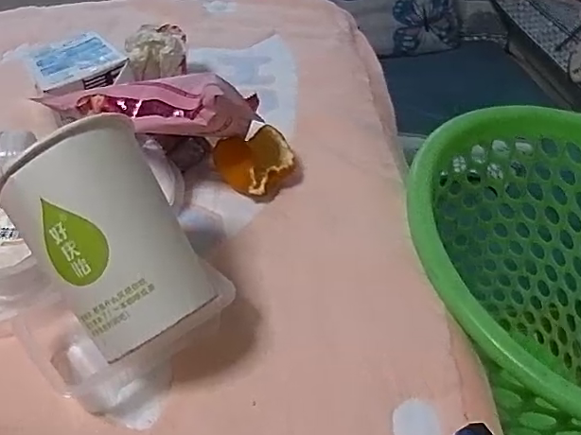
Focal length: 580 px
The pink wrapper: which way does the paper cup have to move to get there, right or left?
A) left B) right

B)

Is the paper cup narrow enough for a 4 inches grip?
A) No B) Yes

B)

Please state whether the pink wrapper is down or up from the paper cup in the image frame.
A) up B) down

A)

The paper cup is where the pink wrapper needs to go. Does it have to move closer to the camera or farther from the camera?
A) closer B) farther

A)

